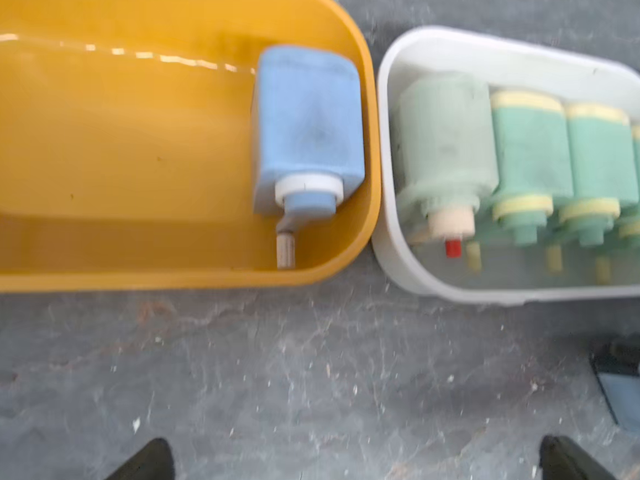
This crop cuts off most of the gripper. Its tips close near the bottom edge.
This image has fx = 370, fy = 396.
How far must the end effector travel sideways and vertically to aim directly at the yellow tray at (x=36, y=67)?
Answer: 18.6cm left, then 8.1cm up
How far away along the pointing direction is the yellow tray at (x=36, y=67) from the gripper fingertips?
Answer: 17.7cm
